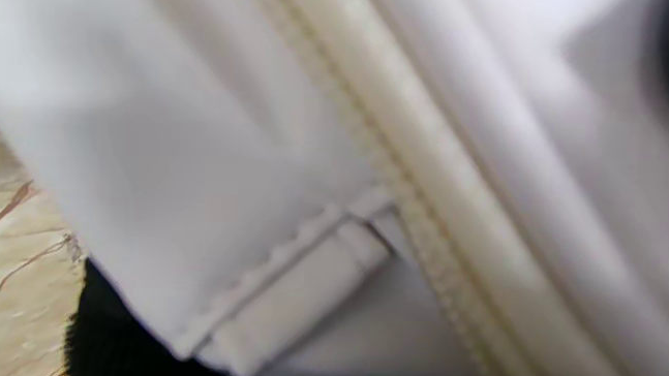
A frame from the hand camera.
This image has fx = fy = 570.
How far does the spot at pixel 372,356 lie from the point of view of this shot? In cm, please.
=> Close to 6.4 centimeters.
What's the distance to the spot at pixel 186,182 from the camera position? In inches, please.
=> Close to 2.8 inches.
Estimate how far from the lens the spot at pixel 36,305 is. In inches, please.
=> The spot at pixel 36,305 sits about 10.8 inches away.
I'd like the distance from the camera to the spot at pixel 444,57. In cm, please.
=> The depth is 5.7 centimeters.
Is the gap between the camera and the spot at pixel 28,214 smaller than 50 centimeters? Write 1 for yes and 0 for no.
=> 1
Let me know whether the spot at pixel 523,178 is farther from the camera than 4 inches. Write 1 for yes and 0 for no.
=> 0
